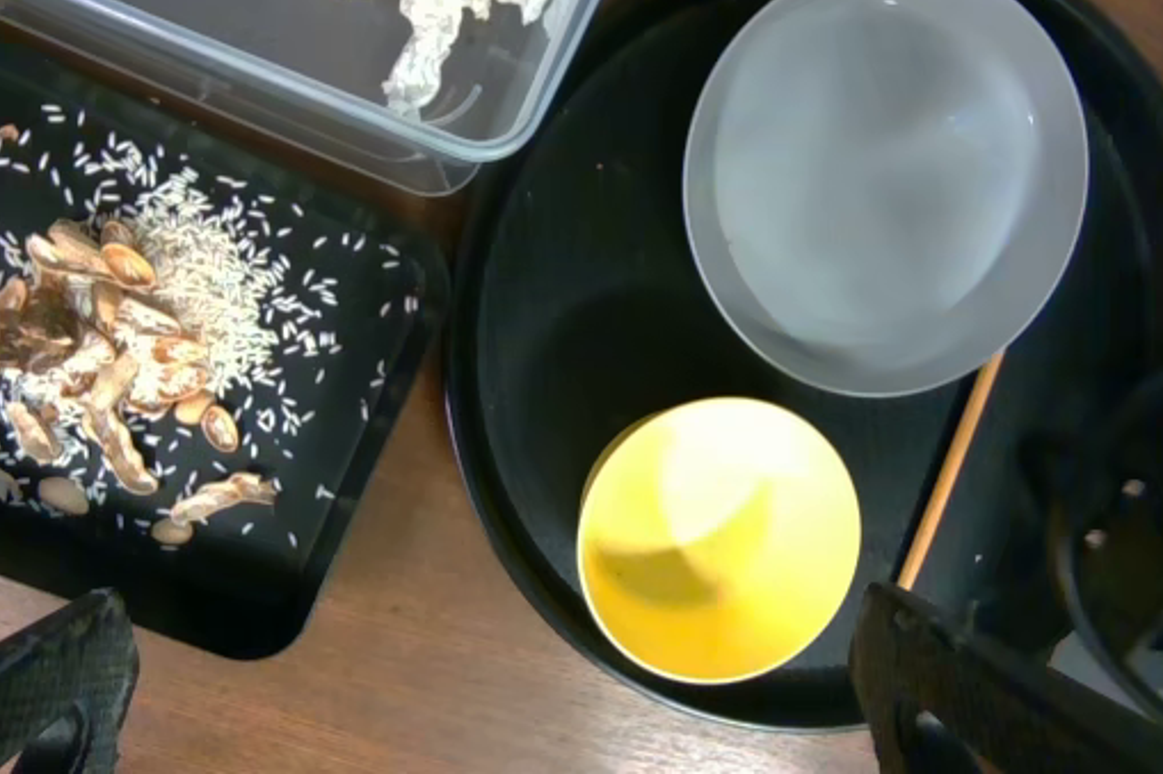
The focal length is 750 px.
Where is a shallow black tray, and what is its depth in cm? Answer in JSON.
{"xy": [592, 341], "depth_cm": 33.5}
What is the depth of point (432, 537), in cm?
33.8
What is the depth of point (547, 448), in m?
0.338
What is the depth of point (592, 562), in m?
0.325
